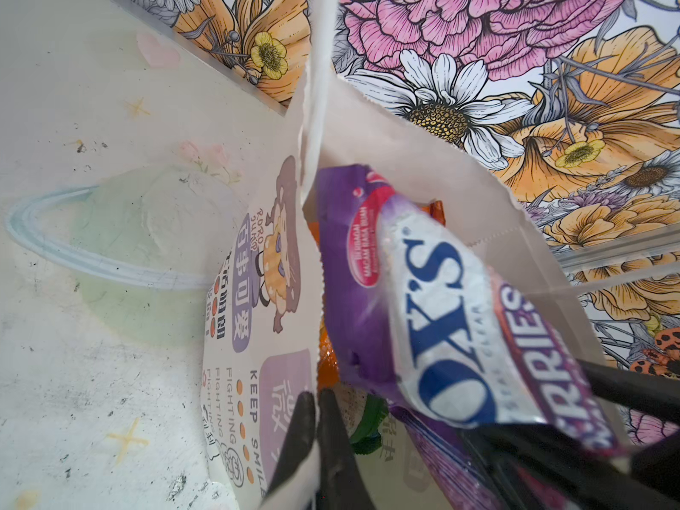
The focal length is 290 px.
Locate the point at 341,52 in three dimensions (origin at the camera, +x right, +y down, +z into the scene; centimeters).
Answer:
(0.1, -27.3, 40.6)

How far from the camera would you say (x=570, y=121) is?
474 mm

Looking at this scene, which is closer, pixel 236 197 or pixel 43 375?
pixel 43 375

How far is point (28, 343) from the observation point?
21.3cm

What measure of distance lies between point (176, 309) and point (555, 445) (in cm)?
30.4

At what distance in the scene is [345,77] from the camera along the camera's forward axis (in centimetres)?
43.8

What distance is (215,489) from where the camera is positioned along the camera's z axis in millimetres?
268

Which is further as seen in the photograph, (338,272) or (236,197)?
(236,197)

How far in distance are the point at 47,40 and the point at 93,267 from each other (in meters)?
0.242

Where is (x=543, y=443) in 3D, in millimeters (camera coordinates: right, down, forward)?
(62, 54, 95)

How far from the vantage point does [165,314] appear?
0.915ft

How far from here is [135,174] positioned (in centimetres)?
29.5

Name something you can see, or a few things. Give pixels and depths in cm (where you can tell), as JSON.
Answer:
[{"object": "orange packet", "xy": [327, 353]}, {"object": "purple packet", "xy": [427, 318], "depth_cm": 10.6}]

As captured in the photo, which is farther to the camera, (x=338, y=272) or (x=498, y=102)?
(x=498, y=102)

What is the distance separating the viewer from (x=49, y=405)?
0.697ft

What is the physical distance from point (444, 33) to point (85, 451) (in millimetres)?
565

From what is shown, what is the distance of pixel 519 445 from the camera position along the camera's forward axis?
0.098 metres

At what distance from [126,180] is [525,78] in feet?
1.750
